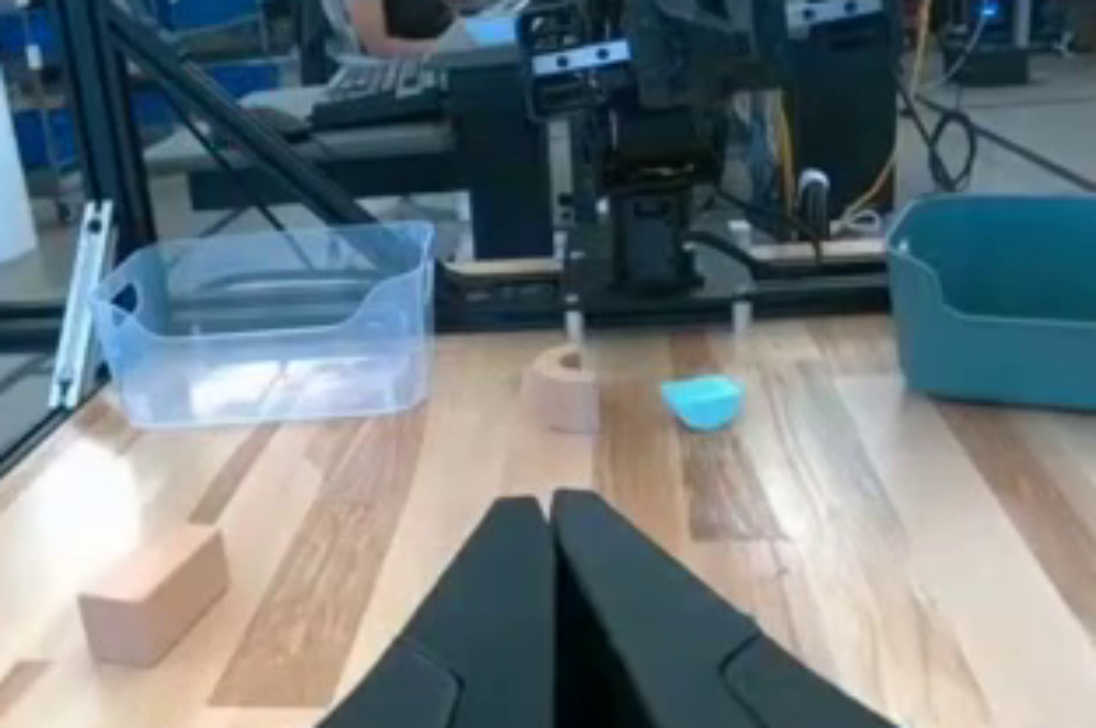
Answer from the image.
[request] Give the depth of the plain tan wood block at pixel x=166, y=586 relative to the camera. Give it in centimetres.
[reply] 44.1 centimetres or so.
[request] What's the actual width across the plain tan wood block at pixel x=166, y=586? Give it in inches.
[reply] 1.4 inches
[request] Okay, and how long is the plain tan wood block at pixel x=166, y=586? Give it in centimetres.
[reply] It measures roughly 6.4 centimetres.
